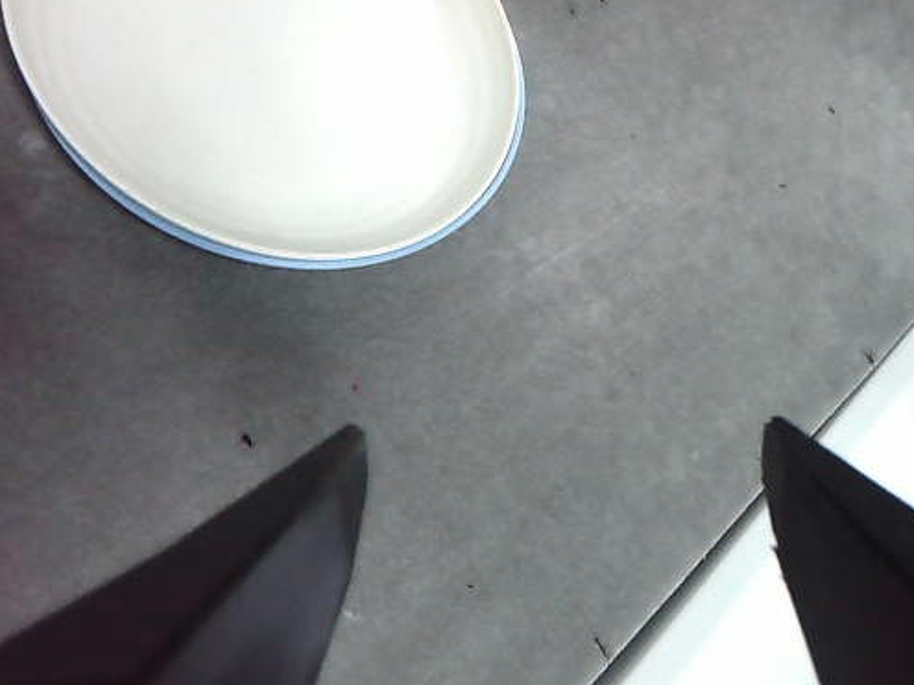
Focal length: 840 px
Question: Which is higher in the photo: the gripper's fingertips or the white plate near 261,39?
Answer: The white plate near 261,39.

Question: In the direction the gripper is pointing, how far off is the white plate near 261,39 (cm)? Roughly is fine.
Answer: Approx. 27cm.

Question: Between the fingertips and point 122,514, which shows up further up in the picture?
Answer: The fingertips.

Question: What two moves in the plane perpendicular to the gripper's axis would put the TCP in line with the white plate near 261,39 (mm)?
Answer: 133mm left, 27mm up.

